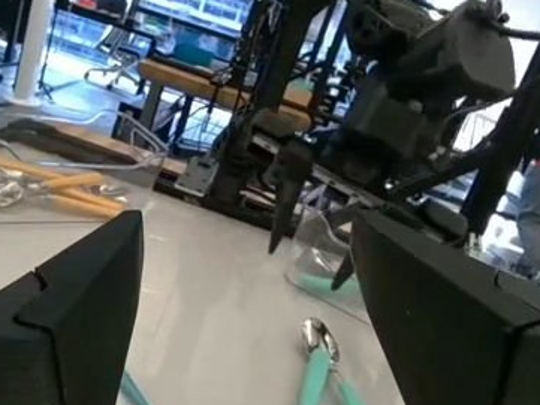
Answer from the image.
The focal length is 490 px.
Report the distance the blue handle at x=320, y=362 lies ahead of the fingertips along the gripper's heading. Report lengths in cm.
~27.0 cm

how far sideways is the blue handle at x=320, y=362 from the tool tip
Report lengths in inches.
right: 4.0 in

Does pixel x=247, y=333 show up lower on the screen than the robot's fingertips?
yes

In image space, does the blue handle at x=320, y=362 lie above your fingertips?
no

